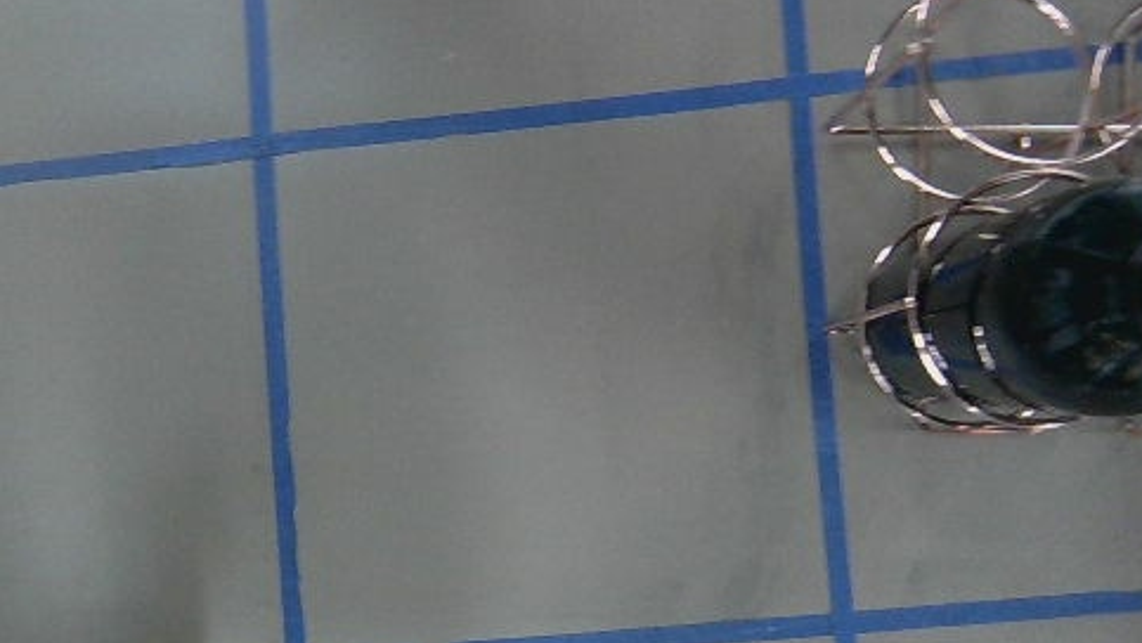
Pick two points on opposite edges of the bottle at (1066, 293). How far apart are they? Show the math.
True size ≈ 6.4 cm
Edge pixels: (1066, 192), (1066, 410)
Size in the image = 410 - 192 = 218 px
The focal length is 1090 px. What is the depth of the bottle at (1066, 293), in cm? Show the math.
Depth = focal length · true size / size in the image = 1090 · 6.4 / 218 = 32.0 cm
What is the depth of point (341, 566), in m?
0.495
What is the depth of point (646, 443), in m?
0.486
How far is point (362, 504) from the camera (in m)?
0.495
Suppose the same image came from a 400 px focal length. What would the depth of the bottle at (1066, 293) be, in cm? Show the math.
Depth = focal length · true size / size in the image = 400 · 6.4 / 218 = 11.7 cm
